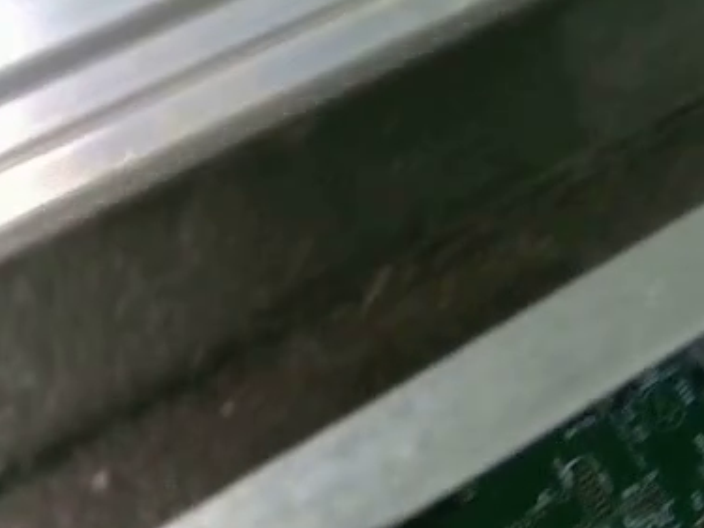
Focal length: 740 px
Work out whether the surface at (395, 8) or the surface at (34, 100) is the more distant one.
The surface at (395, 8)

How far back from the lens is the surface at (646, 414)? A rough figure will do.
205 millimetres

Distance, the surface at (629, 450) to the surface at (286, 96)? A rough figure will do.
136 millimetres

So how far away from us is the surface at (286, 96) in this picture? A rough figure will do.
223 millimetres

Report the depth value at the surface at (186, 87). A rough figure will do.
216 millimetres

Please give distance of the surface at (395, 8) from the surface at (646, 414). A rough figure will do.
138 millimetres

